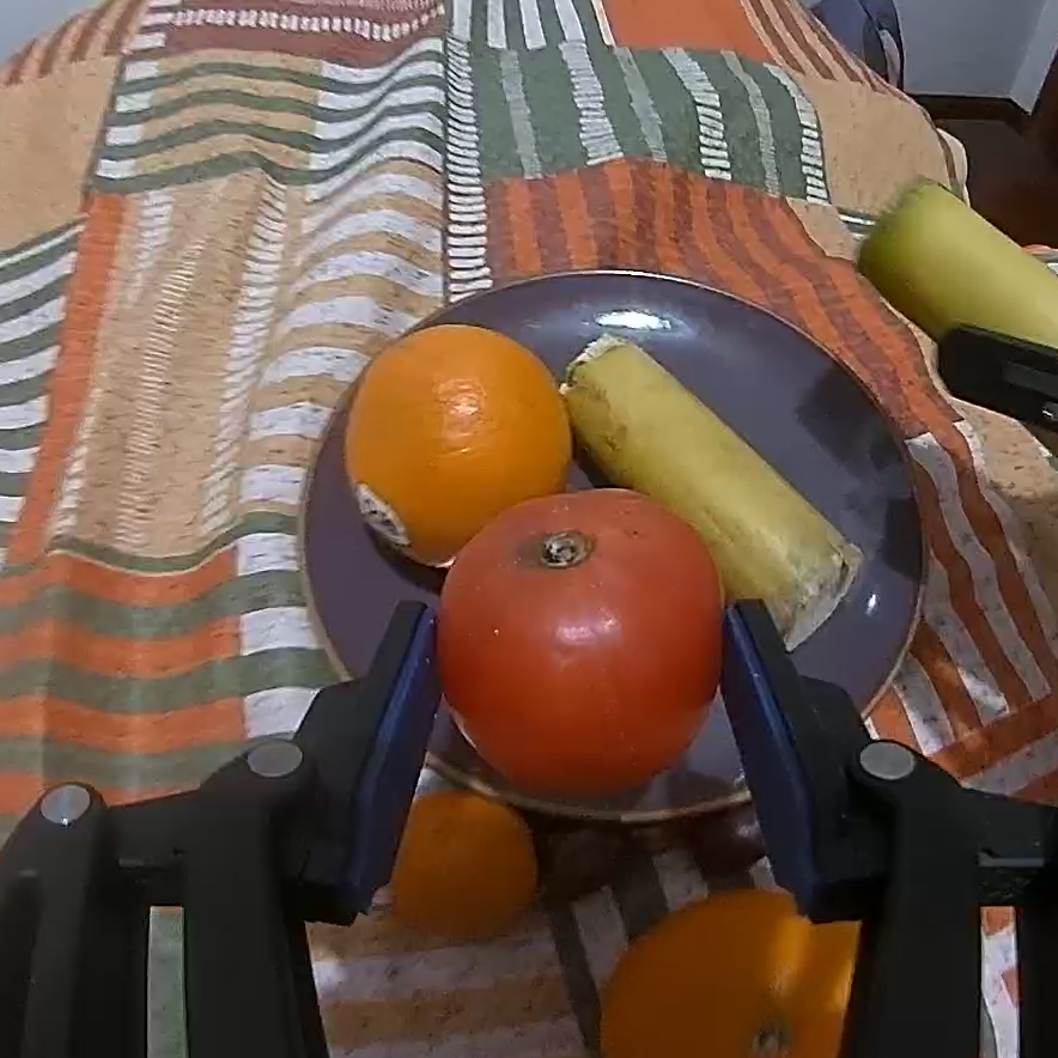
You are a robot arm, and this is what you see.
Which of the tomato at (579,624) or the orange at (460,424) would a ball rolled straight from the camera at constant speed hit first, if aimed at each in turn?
the tomato
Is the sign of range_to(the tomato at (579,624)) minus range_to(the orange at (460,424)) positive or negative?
negative
